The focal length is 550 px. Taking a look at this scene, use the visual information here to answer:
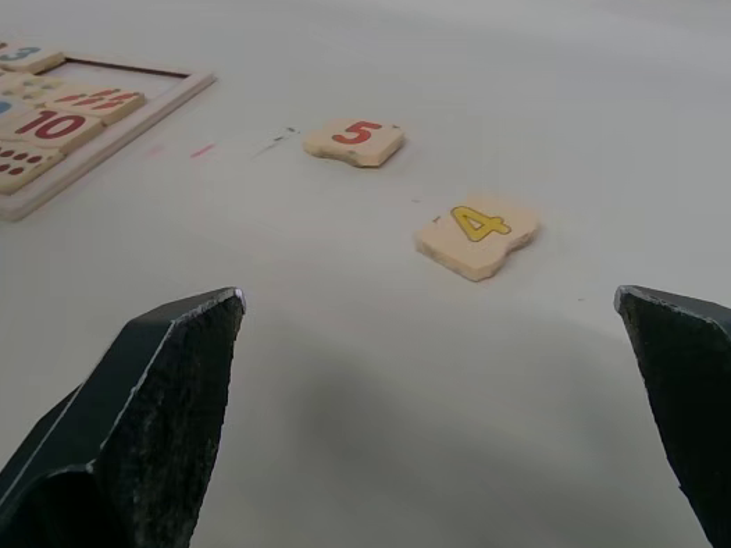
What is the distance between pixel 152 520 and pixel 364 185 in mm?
150

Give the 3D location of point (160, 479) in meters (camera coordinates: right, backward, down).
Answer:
(-0.025, -0.067, 0.025)

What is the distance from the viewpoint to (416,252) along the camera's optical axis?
0.169 meters

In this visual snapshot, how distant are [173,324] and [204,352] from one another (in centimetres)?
1.1

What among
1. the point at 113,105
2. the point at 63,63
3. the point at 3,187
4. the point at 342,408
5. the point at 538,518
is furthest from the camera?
the point at 63,63

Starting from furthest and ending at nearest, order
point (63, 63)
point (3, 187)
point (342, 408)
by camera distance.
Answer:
1. point (63, 63)
2. point (3, 187)
3. point (342, 408)

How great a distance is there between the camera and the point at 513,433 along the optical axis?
117 millimetres

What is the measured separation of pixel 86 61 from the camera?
28.9 centimetres

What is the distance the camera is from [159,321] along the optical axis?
0.075 meters

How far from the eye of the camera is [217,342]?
9.0 cm

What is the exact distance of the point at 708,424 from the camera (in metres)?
0.073

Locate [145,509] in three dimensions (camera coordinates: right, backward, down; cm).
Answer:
(-2.6, -6.4, 2.8)

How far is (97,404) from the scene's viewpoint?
0.202 ft

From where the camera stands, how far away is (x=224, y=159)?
0.703 feet

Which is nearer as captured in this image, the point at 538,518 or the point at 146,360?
the point at 146,360

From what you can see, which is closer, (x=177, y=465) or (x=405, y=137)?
(x=177, y=465)

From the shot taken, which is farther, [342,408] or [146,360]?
[342,408]

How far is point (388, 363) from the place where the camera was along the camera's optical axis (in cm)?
13.4

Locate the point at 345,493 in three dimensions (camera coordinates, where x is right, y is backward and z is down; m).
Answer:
(-0.004, -0.109, 0.044)

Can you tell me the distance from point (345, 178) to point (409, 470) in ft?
0.390

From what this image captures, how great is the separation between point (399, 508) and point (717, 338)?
66 millimetres

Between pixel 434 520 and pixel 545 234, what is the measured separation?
10.1cm

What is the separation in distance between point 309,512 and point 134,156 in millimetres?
166
